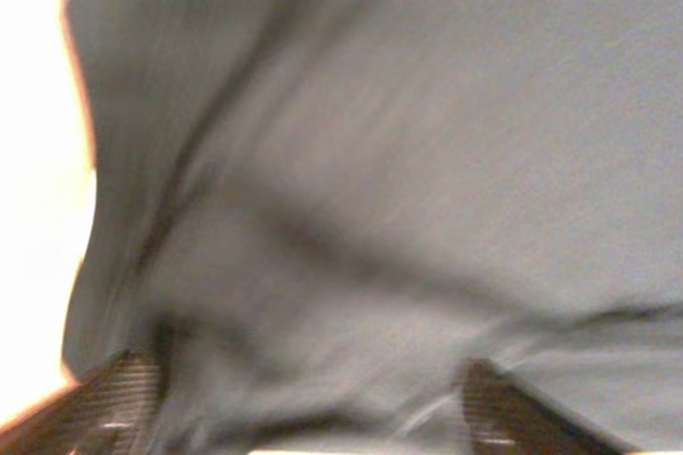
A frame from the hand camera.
From the fingertips, how far forward (along the gripper axis) is the black fabric at <404, 172> in metres? Format: JSON
Answer: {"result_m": 0.096}
Tell me whether the black fabric at <404, 172> is left or right of the end effector. Format: JSON
Answer: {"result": "right"}
